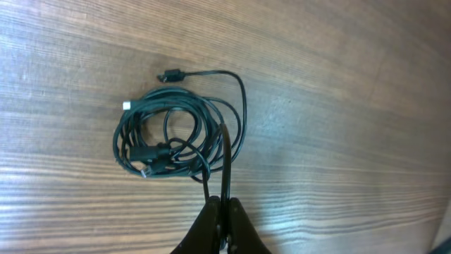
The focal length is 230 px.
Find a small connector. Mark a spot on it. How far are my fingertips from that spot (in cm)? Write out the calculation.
Where the fingertips would meet: pixel (223, 208), depth ≈ 9.5 cm
Small connector: pixel (174, 75), depth ≈ 25.5 cm
Ahead = object depth - fingertip depth = 25.5 - 9.5 = 16.0 cm
Right of the fingertips ≈ -5.6 cm
Down from the fingertips ≈ -9.2 cm
Total distance = √(ahead² + right² + down²) = √(16.0² + (-5.6)² + (-9.2)²) = 19.3 cm
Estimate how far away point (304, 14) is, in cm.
31.1
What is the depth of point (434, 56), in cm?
45.8
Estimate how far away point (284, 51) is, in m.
0.310
